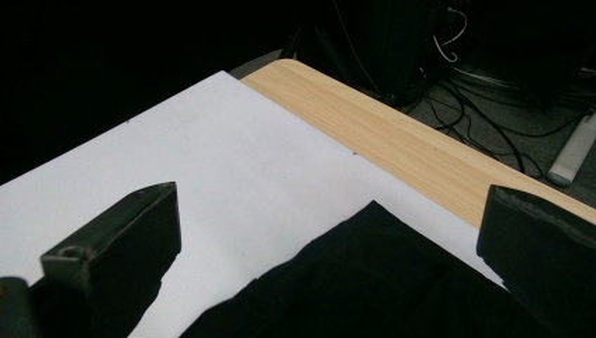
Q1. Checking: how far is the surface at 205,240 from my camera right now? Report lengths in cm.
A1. 22.5 centimetres

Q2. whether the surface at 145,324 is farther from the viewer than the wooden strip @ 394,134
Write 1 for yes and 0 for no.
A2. 0

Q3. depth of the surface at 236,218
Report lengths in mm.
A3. 235 millimetres

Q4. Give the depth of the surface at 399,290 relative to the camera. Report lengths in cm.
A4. 18.9 centimetres

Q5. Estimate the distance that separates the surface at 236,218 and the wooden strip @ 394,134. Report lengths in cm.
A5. 18.2 centimetres

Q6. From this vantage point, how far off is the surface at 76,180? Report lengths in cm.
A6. 26.8 centimetres

